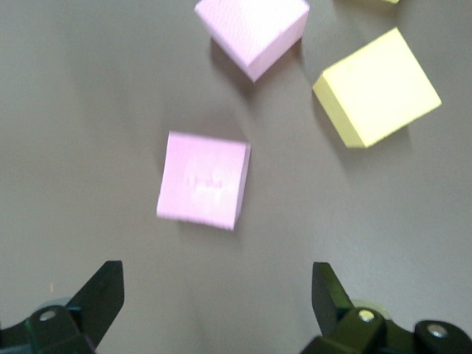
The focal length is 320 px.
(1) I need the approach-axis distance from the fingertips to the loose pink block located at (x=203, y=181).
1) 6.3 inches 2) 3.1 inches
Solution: 2)
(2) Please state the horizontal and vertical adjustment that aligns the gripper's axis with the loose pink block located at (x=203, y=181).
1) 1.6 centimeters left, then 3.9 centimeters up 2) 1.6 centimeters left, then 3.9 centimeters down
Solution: 1)
